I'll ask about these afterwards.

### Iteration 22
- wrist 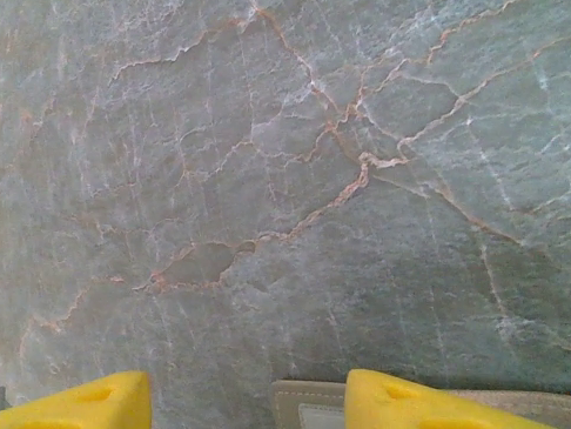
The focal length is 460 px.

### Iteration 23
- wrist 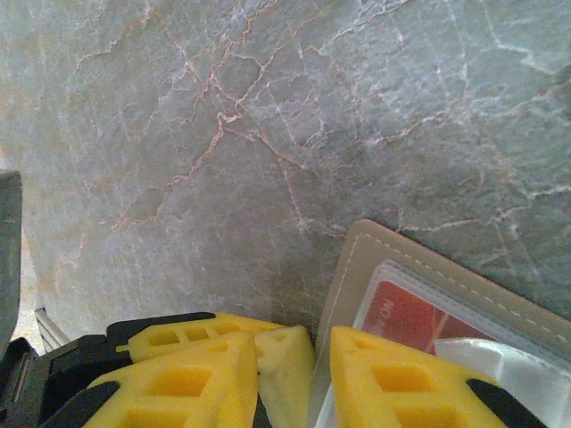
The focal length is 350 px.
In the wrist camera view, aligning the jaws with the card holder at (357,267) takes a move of 2.1 cm to the right and 1.0 cm up.
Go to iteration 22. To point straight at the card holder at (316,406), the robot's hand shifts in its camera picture down.
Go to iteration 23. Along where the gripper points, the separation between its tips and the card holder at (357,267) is 2.0 cm.
